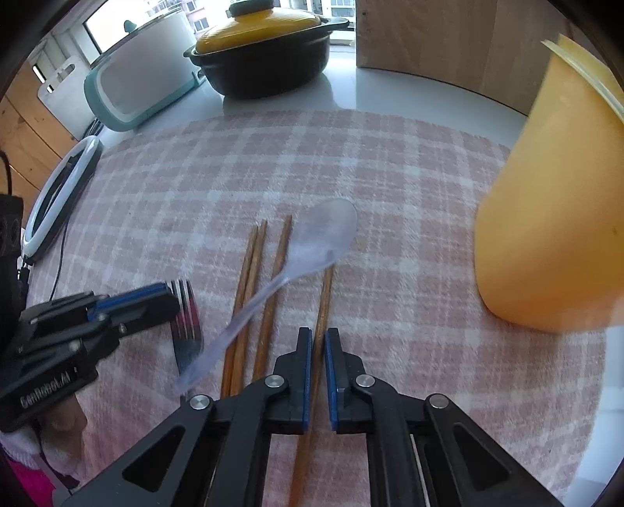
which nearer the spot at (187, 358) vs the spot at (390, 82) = spot at (187, 358)
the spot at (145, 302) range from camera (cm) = 10.8
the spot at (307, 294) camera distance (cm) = 13.7
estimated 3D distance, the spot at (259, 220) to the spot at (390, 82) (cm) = 23.7
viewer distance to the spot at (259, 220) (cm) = 15.6
